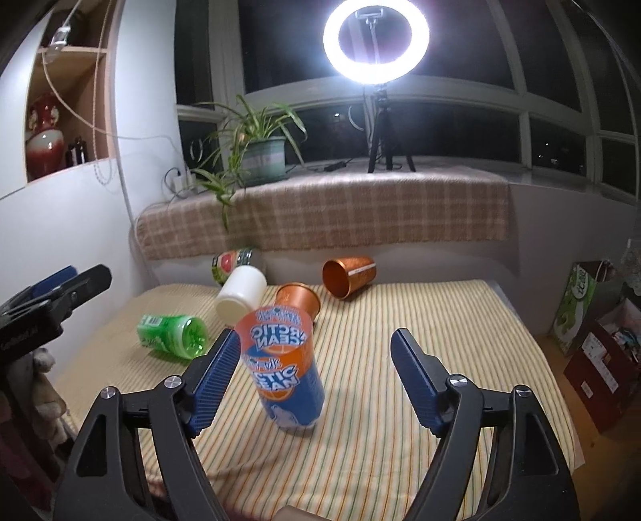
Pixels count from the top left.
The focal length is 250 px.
Between the surface at 116,314 and the surface at 487,429, the nearer to the camera turns out to be the surface at 487,429.
Looking through the camera, the surface at 321,127 is about 108.9 centimeters away.
The surface at 318,447 lies at roughly 19.6 centimeters from the camera.
Looking at the surface at 229,387 and the surface at 422,297, what sits nearer the lens is the surface at 229,387.
The z-distance from the camera to the surface at 303,179 is 53.8 centimeters.
